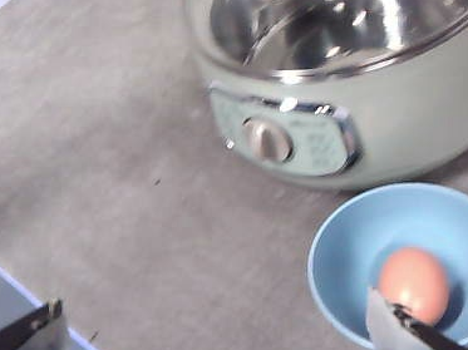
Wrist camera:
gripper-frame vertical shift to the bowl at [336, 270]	10.9 centimeters down
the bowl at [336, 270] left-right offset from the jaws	7.9 centimeters to the right
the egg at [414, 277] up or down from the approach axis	down
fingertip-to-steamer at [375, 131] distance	27.5 centimeters
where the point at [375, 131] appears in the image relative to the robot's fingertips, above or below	above
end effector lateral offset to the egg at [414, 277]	12.2 centimeters to the right
